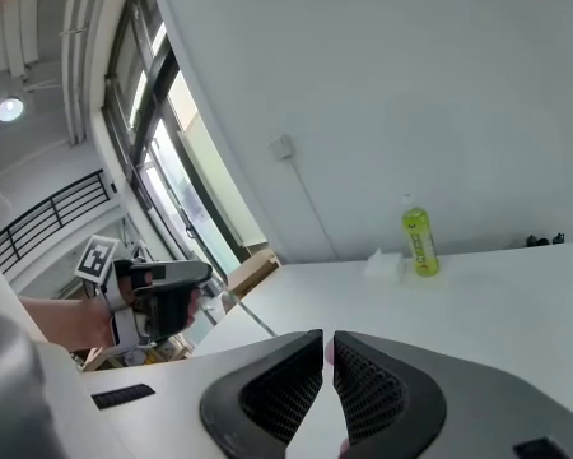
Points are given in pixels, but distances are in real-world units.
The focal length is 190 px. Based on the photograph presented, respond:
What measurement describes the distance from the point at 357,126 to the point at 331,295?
1.730 ft

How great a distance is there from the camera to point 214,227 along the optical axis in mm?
1993

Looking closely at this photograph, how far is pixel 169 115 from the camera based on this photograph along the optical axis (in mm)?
1588

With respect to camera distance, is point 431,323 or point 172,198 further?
point 172,198

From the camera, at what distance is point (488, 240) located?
0.403 metres

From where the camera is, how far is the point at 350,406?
0.246 ft

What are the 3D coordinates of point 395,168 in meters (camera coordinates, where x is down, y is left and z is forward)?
(-0.191, -0.326, 0.516)

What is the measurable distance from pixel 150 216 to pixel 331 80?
4389 millimetres

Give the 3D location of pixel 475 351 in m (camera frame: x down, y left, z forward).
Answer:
(0.199, -0.290, 0.182)

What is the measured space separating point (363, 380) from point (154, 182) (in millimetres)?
3530

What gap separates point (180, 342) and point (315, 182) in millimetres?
1166

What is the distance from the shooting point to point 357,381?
7.3cm

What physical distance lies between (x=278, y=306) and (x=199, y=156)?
151.5cm

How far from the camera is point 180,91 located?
142.0cm

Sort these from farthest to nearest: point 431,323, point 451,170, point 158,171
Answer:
point 158,171, point 451,170, point 431,323

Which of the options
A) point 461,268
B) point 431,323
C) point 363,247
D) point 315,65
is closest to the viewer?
point 431,323

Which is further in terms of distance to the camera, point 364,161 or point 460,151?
point 364,161

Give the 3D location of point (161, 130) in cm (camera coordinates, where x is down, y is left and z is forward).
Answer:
(-101.8, 135.3, 182.8)

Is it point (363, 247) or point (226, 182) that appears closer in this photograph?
point (363, 247)

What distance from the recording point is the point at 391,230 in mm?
618

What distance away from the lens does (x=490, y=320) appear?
0.199 m

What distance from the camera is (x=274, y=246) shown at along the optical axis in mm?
1044

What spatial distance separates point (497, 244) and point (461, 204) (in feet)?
0.626
